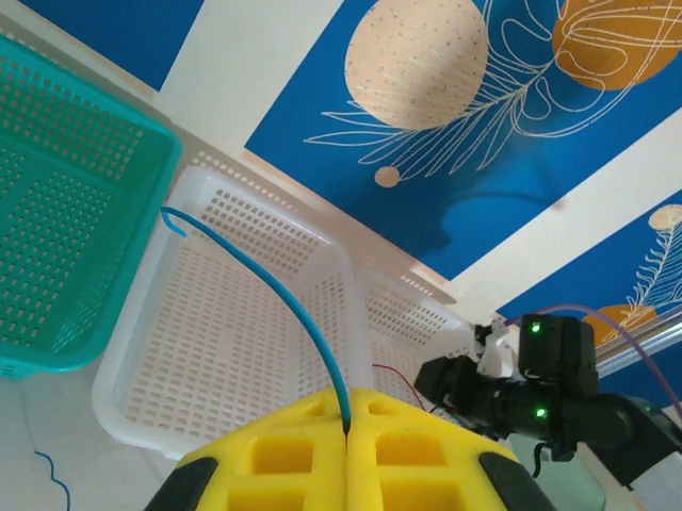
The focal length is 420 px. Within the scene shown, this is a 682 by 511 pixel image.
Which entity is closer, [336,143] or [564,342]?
[564,342]

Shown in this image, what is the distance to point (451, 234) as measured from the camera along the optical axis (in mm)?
676

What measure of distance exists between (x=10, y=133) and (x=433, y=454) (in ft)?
2.003

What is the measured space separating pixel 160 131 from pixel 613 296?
79.7 cm

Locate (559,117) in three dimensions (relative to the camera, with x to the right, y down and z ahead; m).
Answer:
(0.287, -0.181, 0.547)

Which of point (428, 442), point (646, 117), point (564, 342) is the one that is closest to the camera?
point (428, 442)

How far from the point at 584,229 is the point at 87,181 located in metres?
0.725

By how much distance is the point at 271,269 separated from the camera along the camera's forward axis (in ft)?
2.066

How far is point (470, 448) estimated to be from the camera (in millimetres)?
67

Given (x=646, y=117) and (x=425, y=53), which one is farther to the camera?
(x=646, y=117)

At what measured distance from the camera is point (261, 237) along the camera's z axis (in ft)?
1.962

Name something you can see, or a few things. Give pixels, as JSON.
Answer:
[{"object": "thin floppy blue wire", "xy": [279, 291]}]

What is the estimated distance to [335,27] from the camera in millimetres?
482

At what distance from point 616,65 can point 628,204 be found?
225 millimetres

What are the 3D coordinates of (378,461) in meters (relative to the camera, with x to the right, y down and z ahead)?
(0.006, 0.034, 0.069)

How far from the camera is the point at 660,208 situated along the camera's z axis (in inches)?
25.01

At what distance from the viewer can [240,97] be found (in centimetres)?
53.7

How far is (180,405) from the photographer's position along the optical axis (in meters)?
0.430
